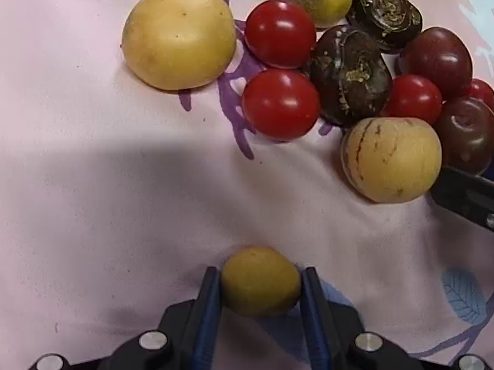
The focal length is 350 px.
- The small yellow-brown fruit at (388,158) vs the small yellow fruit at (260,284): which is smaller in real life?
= small yellow fruit
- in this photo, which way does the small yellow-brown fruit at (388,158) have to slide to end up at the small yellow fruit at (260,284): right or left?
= left
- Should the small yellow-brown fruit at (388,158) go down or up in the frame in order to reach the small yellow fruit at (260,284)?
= down
